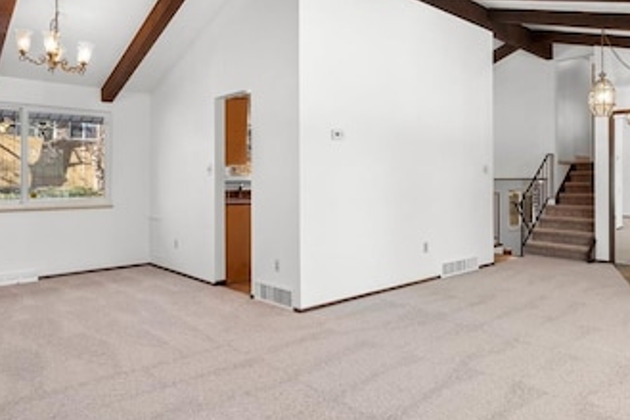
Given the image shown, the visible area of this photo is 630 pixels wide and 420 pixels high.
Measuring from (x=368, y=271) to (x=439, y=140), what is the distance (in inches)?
77.7

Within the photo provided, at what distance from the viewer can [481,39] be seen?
6.94m

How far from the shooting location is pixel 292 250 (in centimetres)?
514

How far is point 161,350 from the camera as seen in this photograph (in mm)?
4216

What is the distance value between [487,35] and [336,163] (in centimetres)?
352

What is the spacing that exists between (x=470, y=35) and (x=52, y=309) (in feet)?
19.4

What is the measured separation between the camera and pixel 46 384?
366 centimetres

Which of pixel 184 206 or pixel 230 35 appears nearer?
pixel 230 35

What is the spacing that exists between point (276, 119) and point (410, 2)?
2260mm

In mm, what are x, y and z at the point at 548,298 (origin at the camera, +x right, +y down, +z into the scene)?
(2497, 930, 5241)

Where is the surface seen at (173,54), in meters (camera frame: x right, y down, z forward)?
(-1.83, -2.10, 7.10)

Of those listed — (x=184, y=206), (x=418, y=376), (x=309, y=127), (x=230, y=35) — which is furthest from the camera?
(x=184, y=206)

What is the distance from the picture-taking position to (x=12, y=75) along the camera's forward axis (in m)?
7.23

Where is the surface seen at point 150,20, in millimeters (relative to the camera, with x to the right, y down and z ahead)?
(-1847, -2206, 6139)

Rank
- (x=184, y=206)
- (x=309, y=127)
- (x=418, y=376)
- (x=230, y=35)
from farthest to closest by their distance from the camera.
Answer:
(x=184, y=206), (x=230, y=35), (x=309, y=127), (x=418, y=376)

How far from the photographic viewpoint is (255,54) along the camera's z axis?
558 cm

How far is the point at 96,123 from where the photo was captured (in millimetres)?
7909

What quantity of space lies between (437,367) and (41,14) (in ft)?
17.9

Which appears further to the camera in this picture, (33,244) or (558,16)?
(33,244)

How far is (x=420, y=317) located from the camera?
4.73m

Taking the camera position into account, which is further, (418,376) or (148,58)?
(148,58)

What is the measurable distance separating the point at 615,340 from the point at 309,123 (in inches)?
129

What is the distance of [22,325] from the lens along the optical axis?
5167 millimetres
